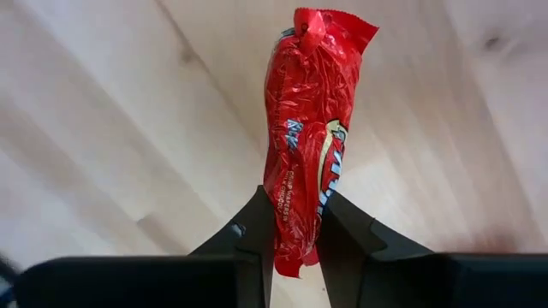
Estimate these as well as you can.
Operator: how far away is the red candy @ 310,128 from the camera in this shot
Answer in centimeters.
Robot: 7.6
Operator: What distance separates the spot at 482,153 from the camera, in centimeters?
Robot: 12.1
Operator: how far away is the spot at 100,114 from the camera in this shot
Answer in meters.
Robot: 0.130
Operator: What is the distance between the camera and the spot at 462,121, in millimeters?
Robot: 116
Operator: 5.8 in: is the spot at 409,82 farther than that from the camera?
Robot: nope
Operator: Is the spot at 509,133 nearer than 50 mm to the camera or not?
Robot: nope
